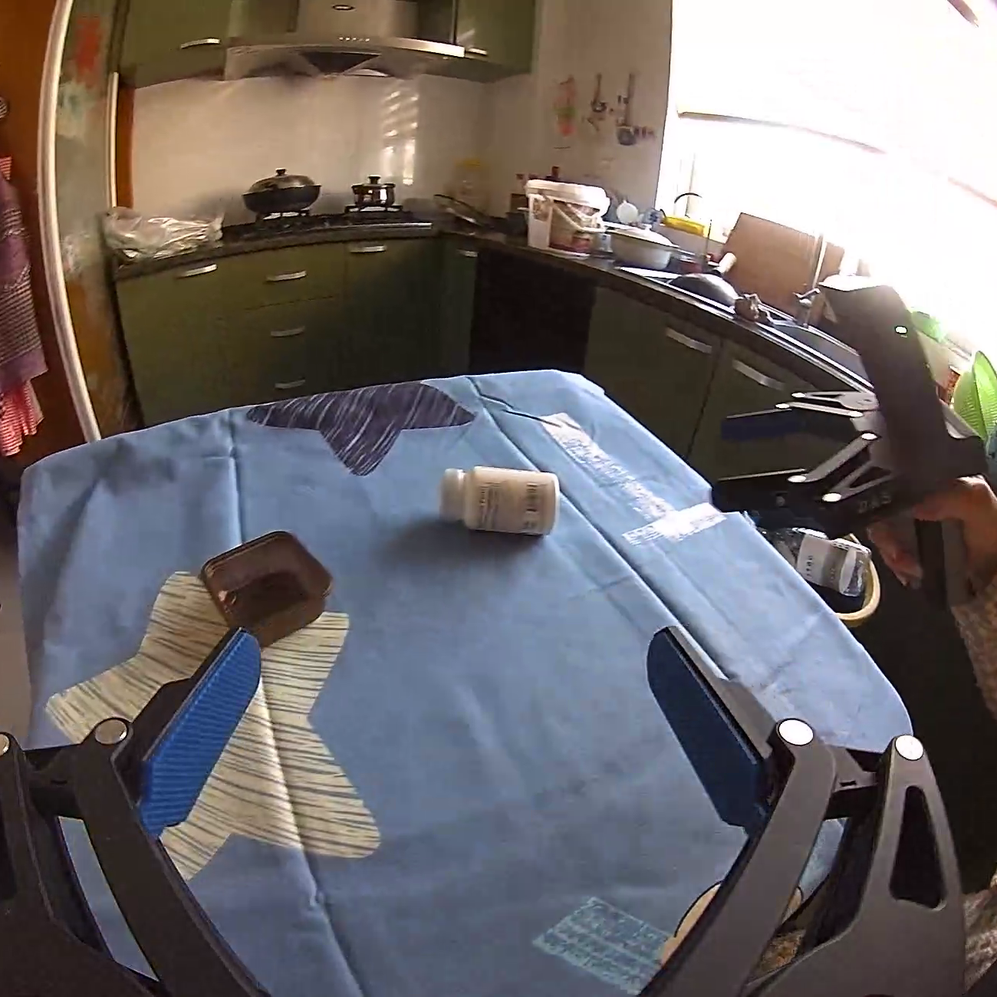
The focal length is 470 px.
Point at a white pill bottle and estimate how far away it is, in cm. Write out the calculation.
Position in the image: (501, 500)
Edges: (441, 494), (558, 505)
Size in the image = sqrt((558 - 441)^2 + (505 - 494)^2) = 118 px
Physical size: about 8.4 cm
Distance = focal length * physical size / size in the image = 470 * 8.4 / 118 = 33.5 cm
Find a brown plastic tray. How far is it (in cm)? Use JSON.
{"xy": [267, 587], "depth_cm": 29.9}
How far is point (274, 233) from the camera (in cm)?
150.1
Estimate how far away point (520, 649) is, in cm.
27.6
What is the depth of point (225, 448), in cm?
41.2
